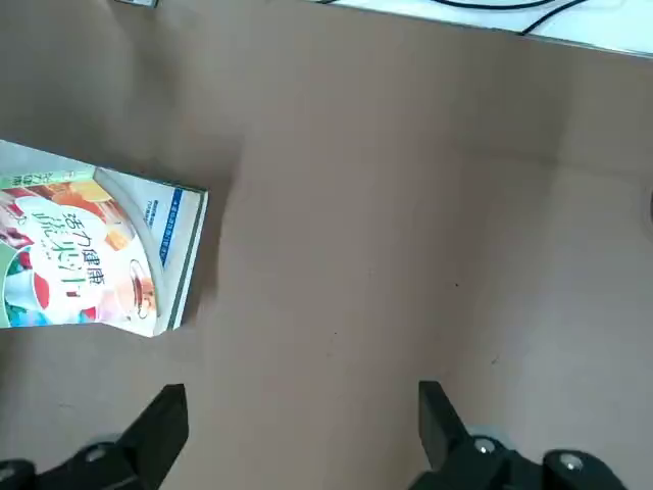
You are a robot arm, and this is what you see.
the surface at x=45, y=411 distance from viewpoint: 493 millimetres.
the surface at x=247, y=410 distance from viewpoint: 480 millimetres.
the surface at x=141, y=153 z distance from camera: 483 millimetres.
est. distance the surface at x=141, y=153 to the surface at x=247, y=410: 341 millimetres.
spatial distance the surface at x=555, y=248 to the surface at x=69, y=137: 604 millimetres.
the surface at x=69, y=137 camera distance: 487 millimetres.
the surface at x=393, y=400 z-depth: 472 millimetres.
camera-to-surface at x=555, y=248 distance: 460 millimetres.
